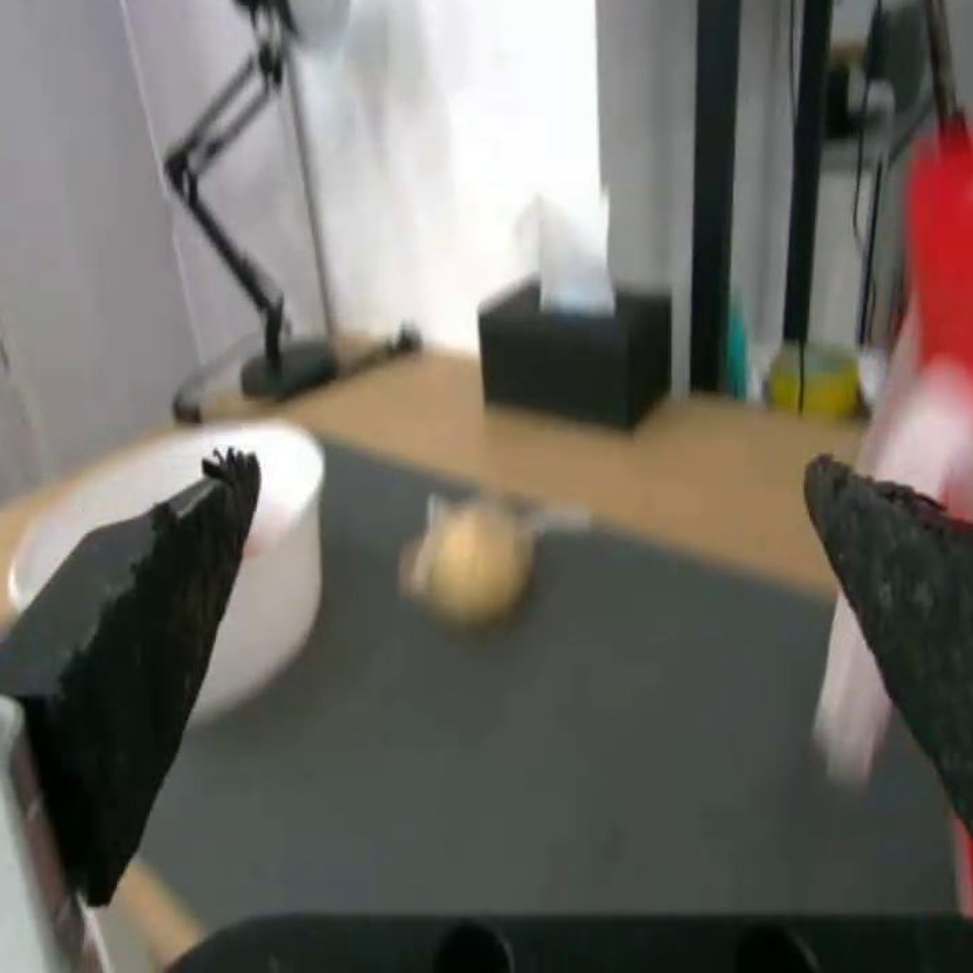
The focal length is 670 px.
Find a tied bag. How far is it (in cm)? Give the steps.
Pixel: (469, 568)
Endpoints: (421, 535), (527, 586)
Apparent size = sqrt((527 - 421)^2 + (586 - 535)^2) = 118 px
Actual size ≈ 9.2 cm
Distance = focal length * actual size / apparent size = 670 * 9.2 / 118 = 52.2 cm
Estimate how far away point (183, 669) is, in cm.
9.7
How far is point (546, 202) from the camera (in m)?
0.78
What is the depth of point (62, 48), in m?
1.13
